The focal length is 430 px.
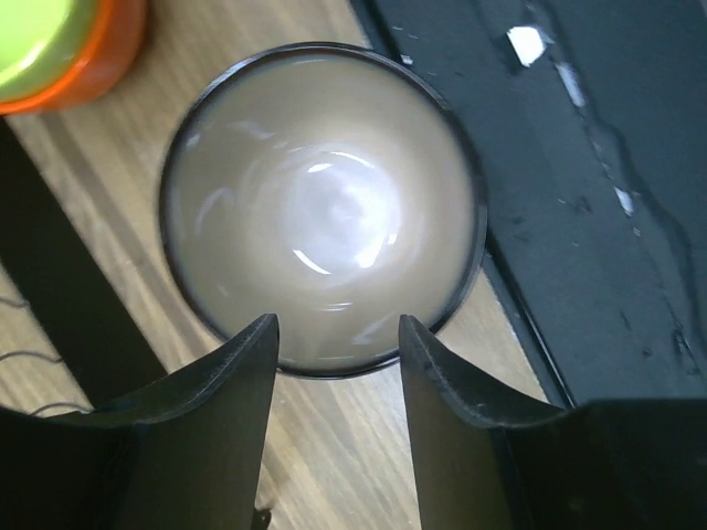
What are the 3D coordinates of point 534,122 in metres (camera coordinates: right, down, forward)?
(0.084, -0.070, 0.204)

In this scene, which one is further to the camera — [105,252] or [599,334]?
[105,252]

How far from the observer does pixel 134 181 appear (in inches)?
9.23

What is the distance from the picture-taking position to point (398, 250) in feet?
0.706

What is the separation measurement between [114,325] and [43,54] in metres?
0.136

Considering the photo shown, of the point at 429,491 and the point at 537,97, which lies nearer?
the point at 429,491

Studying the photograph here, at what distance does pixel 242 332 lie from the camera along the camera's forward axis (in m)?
0.125

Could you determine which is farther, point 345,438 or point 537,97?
point 345,438

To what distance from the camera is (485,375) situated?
92 millimetres

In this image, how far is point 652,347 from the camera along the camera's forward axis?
0.701 feet

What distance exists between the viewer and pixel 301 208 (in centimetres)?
22.5

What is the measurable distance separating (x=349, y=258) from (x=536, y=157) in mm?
104

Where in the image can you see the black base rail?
(69, 265)

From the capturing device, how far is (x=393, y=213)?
22.0 centimetres

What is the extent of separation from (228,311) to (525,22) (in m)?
0.187

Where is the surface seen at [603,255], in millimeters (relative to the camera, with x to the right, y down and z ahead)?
(121, -7, 210)

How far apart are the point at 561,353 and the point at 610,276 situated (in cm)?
4.5

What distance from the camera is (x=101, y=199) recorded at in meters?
0.239
